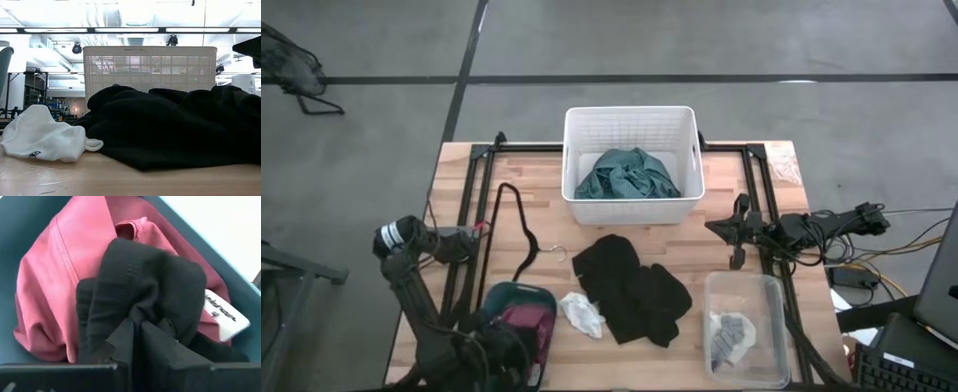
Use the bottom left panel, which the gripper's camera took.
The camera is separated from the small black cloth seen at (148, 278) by 0.119 m.
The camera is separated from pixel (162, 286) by 0.124 m.
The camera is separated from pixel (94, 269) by 0.132 m.
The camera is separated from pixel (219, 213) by 0.262 m.
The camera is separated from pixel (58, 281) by 0.134 m.
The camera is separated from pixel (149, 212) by 0.177 m.
